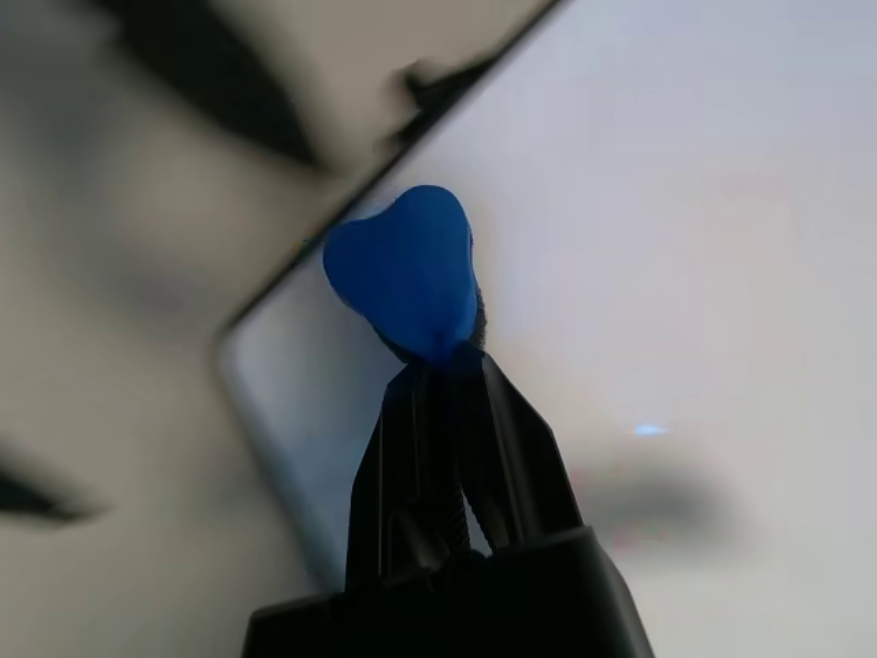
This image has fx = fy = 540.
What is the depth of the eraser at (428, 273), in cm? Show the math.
Actual span ≈ 3.1 cm
Edges: (355, 311), (471, 252)
Apparent span = sqrt((471 - 355)^2 + (311 - 252)^2) = 130 px
Distance = focal length * actual span / apparent span = 540 * 3.1 / 130 = 12.9 cm
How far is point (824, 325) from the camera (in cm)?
14.6
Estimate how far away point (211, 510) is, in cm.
18.6
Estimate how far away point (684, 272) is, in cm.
15.4
